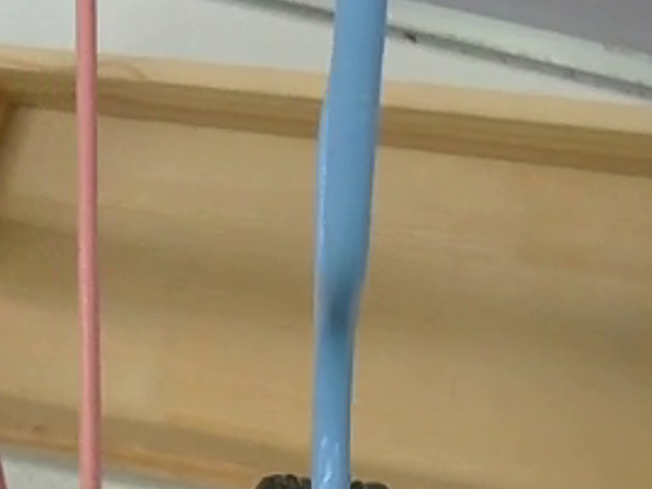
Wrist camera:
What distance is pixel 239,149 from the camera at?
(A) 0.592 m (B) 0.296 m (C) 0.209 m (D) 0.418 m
(A)
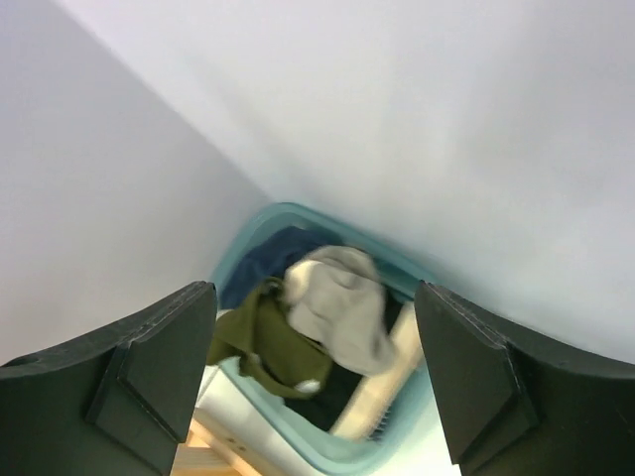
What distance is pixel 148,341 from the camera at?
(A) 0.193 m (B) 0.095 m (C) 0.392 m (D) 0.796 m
(B)
